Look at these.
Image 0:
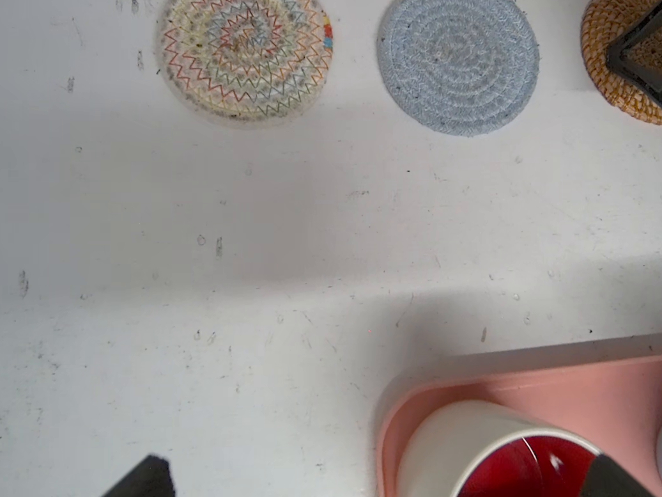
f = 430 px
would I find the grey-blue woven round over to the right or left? right
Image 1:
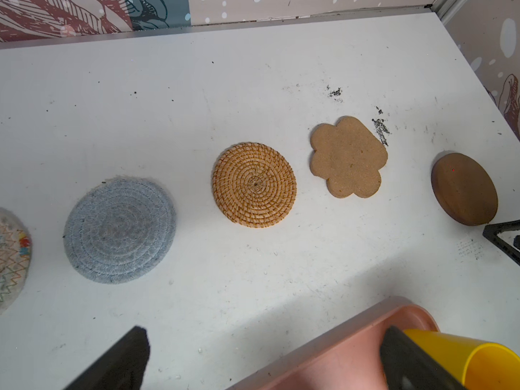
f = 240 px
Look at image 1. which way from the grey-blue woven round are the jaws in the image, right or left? right
